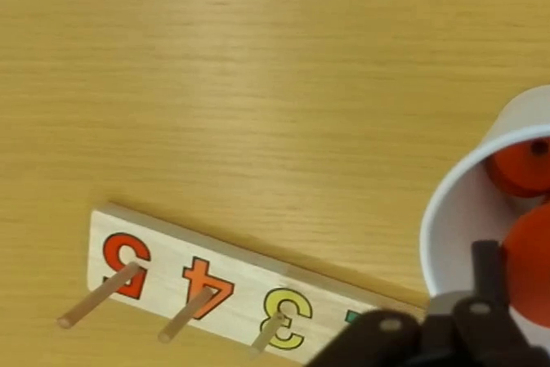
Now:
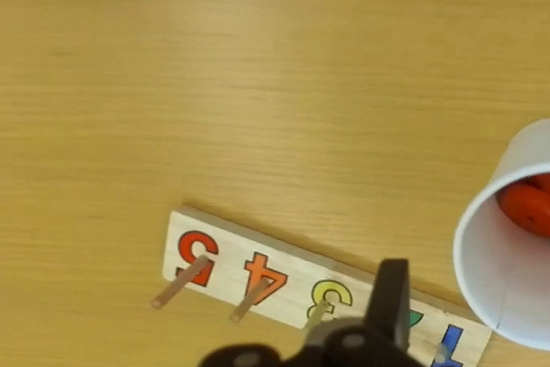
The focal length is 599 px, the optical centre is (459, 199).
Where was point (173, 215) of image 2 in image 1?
[95, 215]
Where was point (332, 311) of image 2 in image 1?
[288, 325]
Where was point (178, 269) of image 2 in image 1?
[104, 279]
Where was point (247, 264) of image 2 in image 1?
[185, 271]
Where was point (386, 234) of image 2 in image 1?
[349, 232]
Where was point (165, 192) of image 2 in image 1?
[86, 188]
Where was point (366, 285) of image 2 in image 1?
[328, 292]
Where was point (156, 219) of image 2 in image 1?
[76, 220]
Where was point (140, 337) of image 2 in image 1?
[69, 361]
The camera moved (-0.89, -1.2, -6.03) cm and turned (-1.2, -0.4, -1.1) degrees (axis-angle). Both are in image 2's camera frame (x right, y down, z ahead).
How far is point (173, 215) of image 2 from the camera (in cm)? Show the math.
Match in image 1: (95, 215)
Lens distortion: small
Without the rotation = (95, 215) rotated by (1.2, 0.4, 1.1) degrees = (101, 195)
Parallax in x = 101 - 173 = -72 px
Pixels from centre = 101 - 459 = -358 px
Depth = (focal length * move right - pixels from centre * move ahead) / parallax = (599 * (-0.89) - (-358) * (-6.03)) / (-72) = (-533.11 - 2158.74) / (-72) = -2691.85 / (-72) = 37.4 cm
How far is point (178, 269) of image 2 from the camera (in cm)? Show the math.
Match in image 1: (104, 279)
Lens distortion: small
Without the rotation = (104, 279) rotated by (1.2, 0.4, 1.1) degrees = (109, 259)
Parallax in x = 109 - 178 = -69 px
Pixels from centre = 109 - 459 = -350 px
Depth = (focal length * move right - pixels from centre * move ahead) / parallax = (599 * (-0.89) - (-350) * (-6.03)) / (-69) = (-533.11 - 2110.5) / (-69) = -2643.61 / (-69) = 38.3 cm
